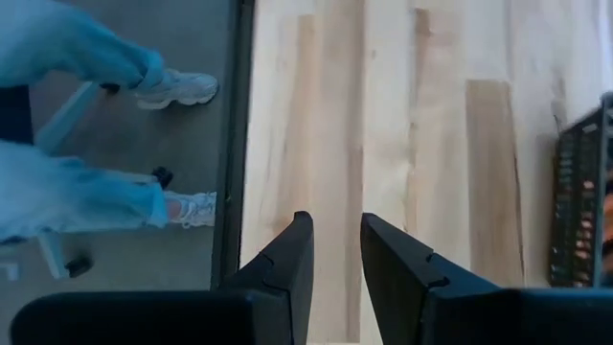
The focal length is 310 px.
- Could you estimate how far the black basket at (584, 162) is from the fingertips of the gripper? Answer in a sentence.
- The straight-line distance between the gripper tips and the black basket is 21.8 centimetres.
